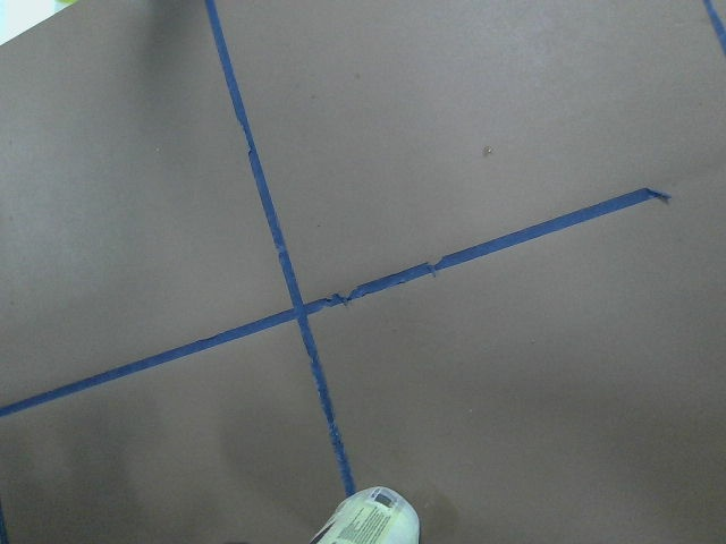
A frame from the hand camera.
distance camera the point at (x=290, y=525)
Measure in centimeters. A rough figure will do.
Answer: 46 cm
the point at (x=13, y=66) further from lens than the point at (x=593, y=449)
Write 1 for yes and 0 for no.
Answer: 1
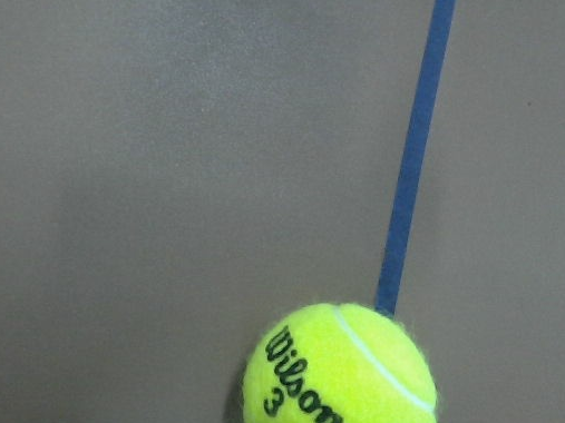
distance camera the point at (x=453, y=208)
Measure in centimeters. A rough figure will do.
Answer: 24 cm
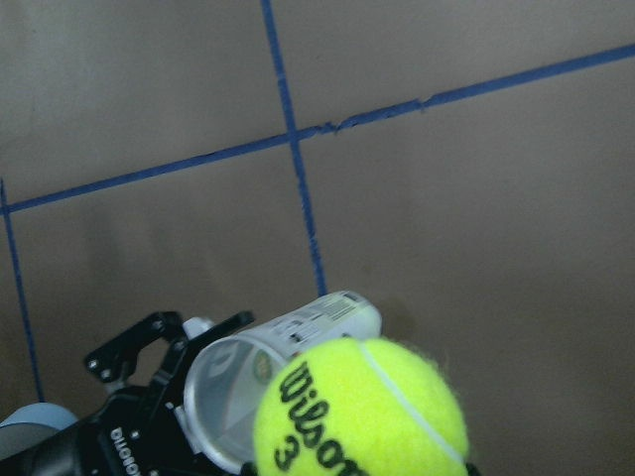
distance camera the point at (x=474, y=74)
Measure in centimeters. A rough figure will do.
Answer: 40 cm
